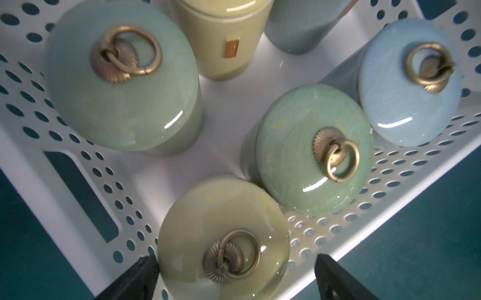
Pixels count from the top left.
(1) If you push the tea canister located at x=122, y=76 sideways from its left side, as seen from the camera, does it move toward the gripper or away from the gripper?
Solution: toward the gripper
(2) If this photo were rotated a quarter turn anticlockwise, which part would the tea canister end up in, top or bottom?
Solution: bottom
